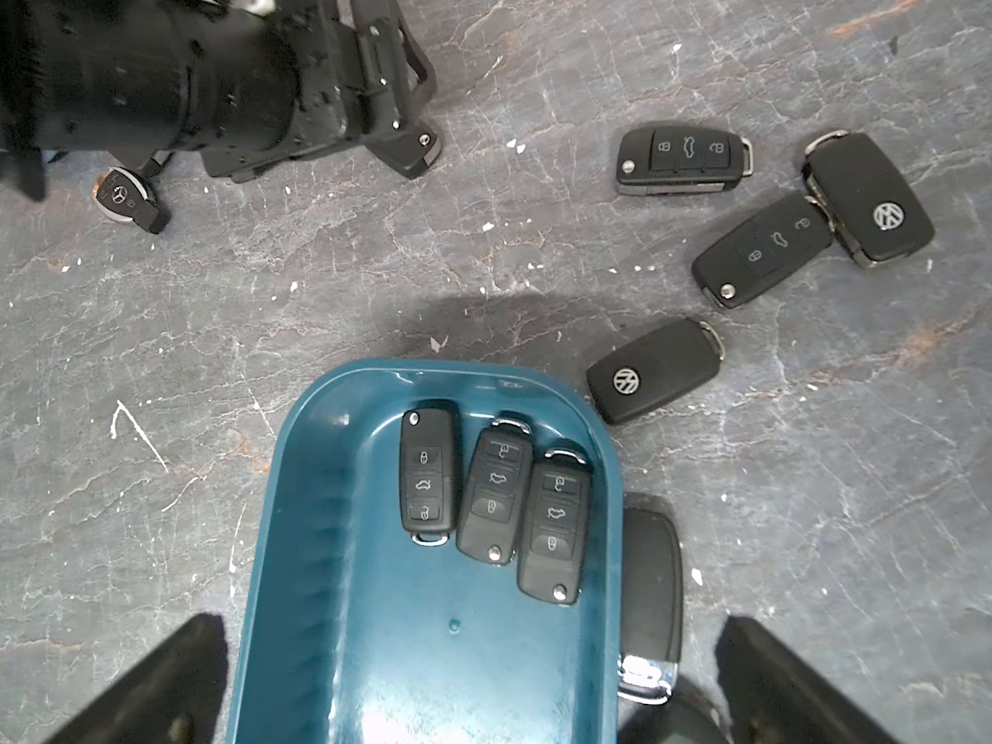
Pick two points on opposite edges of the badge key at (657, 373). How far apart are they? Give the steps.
True size: about 3.4 cm
Edge pixels: (638, 338), (673, 400)
Size in the image = sqrt((673 - 638)^2 + (400 - 338)^2) = 71 px
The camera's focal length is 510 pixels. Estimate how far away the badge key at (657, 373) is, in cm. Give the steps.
Distance from the camera = focal length * true size / size in the image = 510 * 3.4 / 71 = 24.4 cm
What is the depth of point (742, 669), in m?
0.087
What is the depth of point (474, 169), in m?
0.325
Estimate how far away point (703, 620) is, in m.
0.245
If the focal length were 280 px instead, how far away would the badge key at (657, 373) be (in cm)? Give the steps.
Distance from the camera = focal length * true size / size in the image = 280 * 3.4 / 71 = 13.4 cm
